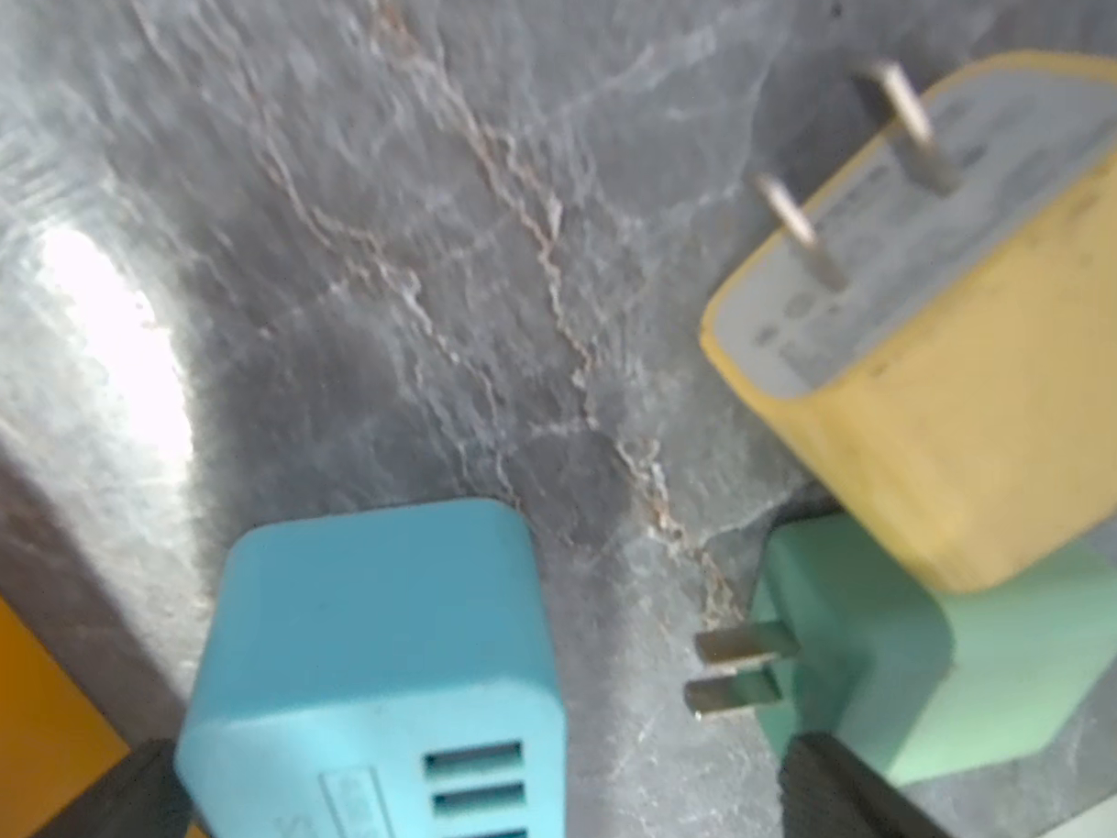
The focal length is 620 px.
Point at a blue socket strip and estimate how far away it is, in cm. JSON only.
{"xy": [386, 688], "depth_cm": 7.3}
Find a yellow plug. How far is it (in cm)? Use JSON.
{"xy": [996, 336], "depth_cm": 5.9}
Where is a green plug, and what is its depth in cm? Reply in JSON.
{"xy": [949, 668], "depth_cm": 8.8}
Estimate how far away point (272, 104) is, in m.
0.067
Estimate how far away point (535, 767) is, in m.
0.082
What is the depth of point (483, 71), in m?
0.068
